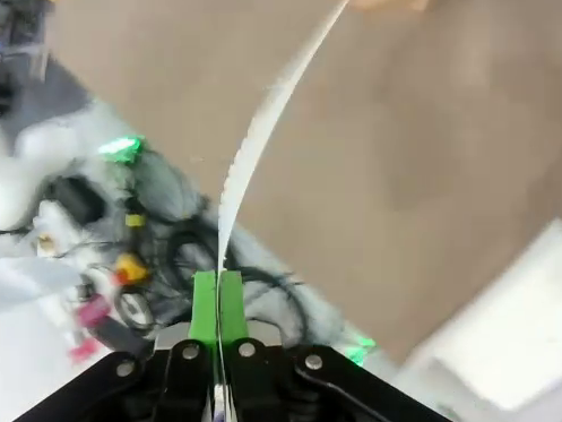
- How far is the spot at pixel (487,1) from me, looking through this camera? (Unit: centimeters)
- 34.3 centimeters.
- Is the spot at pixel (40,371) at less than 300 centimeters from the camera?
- Yes.
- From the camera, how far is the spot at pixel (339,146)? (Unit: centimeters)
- 49.5 centimeters.
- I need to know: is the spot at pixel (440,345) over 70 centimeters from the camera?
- No.
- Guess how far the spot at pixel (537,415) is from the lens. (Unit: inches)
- 16.8 inches.
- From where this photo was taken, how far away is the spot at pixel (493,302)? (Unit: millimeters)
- 453 millimeters.
